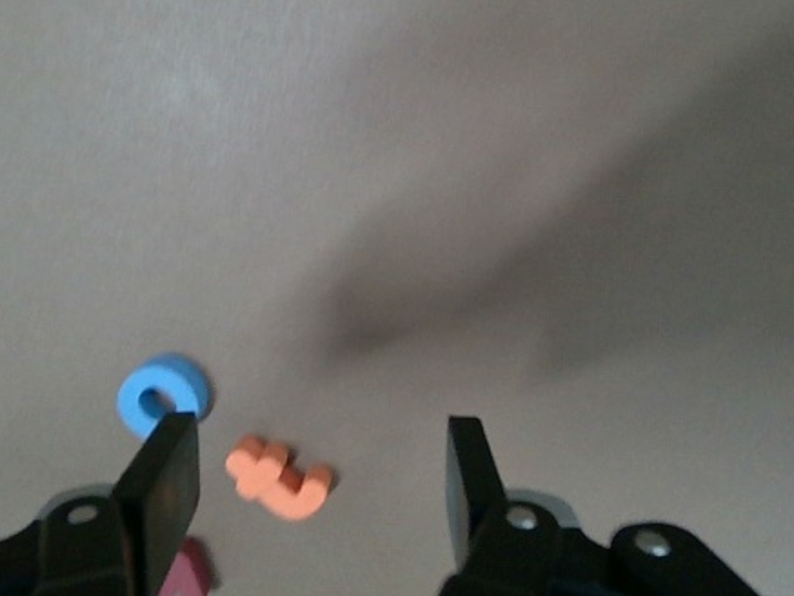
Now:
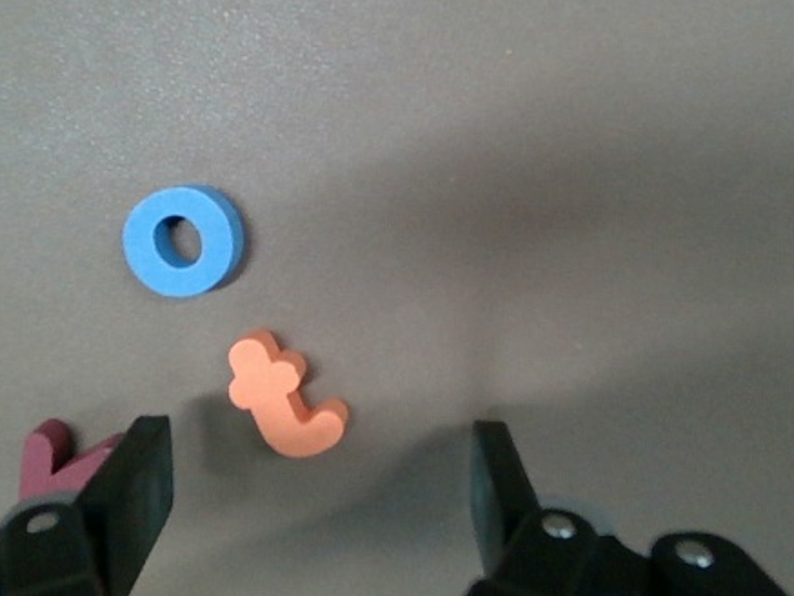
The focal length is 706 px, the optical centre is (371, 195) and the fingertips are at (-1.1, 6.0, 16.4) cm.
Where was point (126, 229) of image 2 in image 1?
[121, 409]
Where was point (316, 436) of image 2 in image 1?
[309, 502]
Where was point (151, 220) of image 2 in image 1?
[134, 395]
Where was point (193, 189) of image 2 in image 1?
[160, 366]
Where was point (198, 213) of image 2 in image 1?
[168, 382]
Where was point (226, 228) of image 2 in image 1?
[188, 388]
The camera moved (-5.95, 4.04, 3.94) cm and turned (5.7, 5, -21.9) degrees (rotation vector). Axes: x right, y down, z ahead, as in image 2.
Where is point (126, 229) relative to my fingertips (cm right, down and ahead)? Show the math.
Same point in image 1: (121, 409)
Lens distortion: small
Without the rotation = (121, 409) rotated by (-5.7, -5, 21.9) degrees = (-39, 367)
Parallax in x = -39 − 126 = -165 px
Pixels from centre = -39 − 371 = -410 px
Depth = (focal length × move right − pixels from centre × move ahead) ÷ parallax = (706 × (-5.95) − (-410) × 3.94) ÷ (-165) = (-4200.7 − (-1615.4)) ÷ (-165) = -2585.3 ÷ (-165) = 15.7 cm
Right of the camera = (x − centre x) × depth ÷ focal length = (126 − 371) × 15.7 ÷ 706 = -5.4 cm
Down from the camera = (y − centre y) × depth ÷ focal length = (229 − 195) × 15.7 ÷ 706 = 0.8 cm
From the fingertips = (right, down, depth) − fingertips = (-5.4, 0.8, 15.7) − (-1.1, 6.0, 16.4) = (-4.3, -5.2, -0.7) cm
Between the fingers? no
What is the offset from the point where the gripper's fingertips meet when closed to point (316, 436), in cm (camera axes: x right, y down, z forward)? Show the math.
Same point in image 1: (309, 502)
Lens distortion: small
Without the rotation = (309, 502) rotated by (-5.7, -5, 21.9) degrees = (111, 533)
Parallax in x = 111 − 316 = -205 px
Pixels from centre = 111 − 371 = -260 px
Depth = (focal length × move right − pixels from centre × move ahead) ÷ parallax = (706 × (-5.95) − (-260) × 3.94) ÷ (-205) = (-4200.7 − (-1024.4)) ÷ (-205) = -3176.3 ÷ (-205) = 15.5 cm
Right of the camera = (x − centre x) × depth ÷ focal length = (316 − 371) × 15.5 ÷ 706 = -1.2 cm
Down from the camera = (y − centre y) × depth ÷ focal length = (436 − 195) × 15.5 ÷ 706 = 5.3 cm
From the fingertips = (right, down, depth) − fingertips = (-1.2, 5.3, 15.5) − (-1.1, 6.0, 16.4) = (-0.1, -0.7, -0.9) cm
Between the fingers? yes
